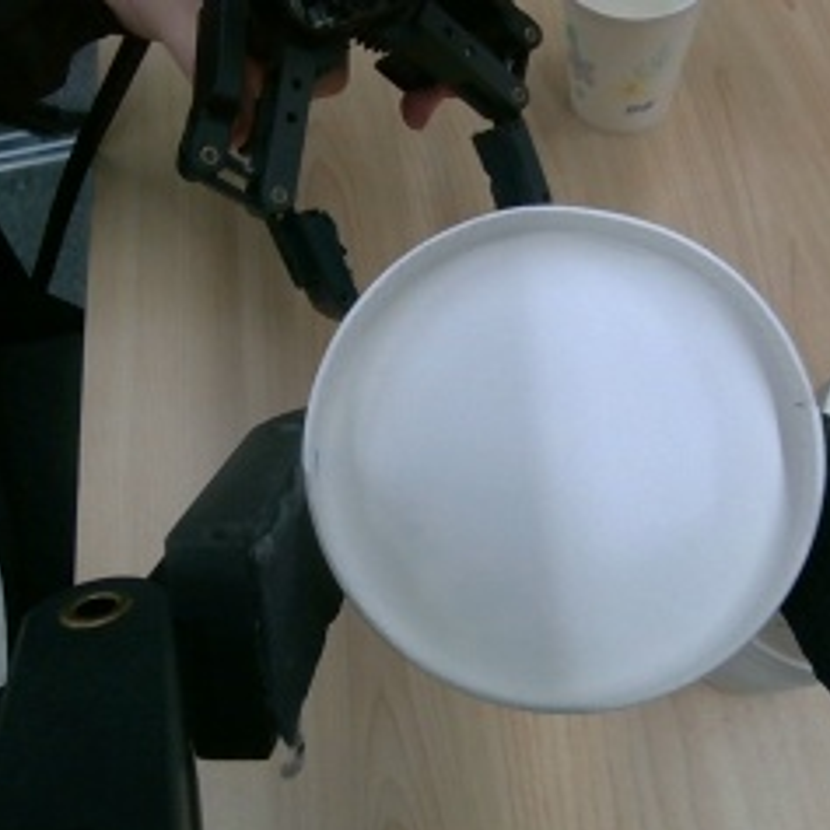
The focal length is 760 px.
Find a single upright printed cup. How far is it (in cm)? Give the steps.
Location: (632, 57)
Endpoints: (569, 66), (681, 66)
Apparent size = 681 - 569 = 112 px
Physical size ≈ 5.3 cm
Depth = focal length · physical size / apparent size = 760 · 5.3 / 112 = 36.0 cm
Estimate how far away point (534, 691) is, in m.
0.08
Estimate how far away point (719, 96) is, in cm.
40.6
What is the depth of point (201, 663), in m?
0.07
